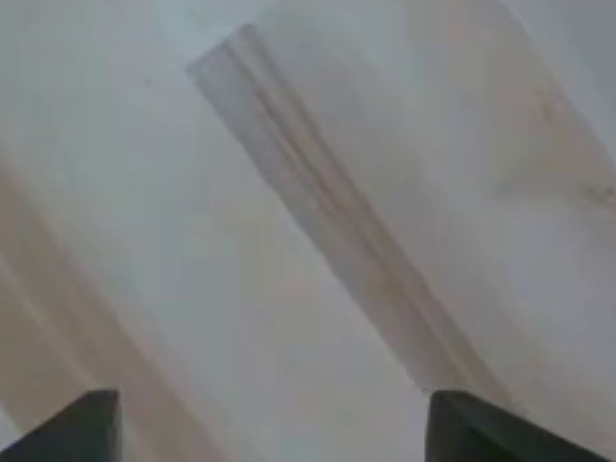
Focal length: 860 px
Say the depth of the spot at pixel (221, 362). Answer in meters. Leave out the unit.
0.225
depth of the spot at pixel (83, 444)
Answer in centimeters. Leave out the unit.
8.3
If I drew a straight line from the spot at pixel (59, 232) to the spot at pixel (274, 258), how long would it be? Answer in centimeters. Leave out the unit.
5.7
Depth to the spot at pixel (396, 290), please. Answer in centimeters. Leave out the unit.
24.1
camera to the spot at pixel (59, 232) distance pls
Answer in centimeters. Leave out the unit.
21.6
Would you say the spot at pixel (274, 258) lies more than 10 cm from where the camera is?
Yes.
